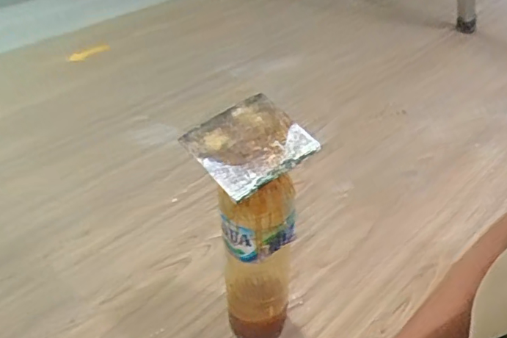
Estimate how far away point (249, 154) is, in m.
0.49
